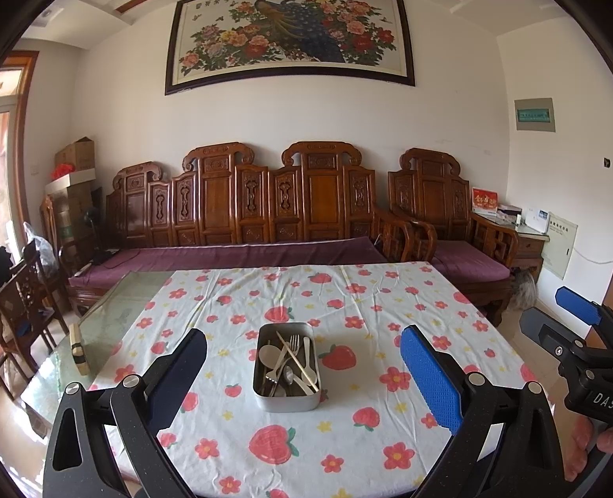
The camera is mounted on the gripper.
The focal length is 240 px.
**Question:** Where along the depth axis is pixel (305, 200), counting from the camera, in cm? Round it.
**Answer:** 154 cm.

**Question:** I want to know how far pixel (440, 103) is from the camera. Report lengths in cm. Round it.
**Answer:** 139 cm.

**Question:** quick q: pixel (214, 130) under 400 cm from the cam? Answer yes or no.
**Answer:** Yes.

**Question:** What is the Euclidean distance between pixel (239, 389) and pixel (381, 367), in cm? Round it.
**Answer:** 30 cm.

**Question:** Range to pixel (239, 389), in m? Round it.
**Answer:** 0.41 m.

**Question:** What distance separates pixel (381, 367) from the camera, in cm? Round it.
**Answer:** 47 cm.

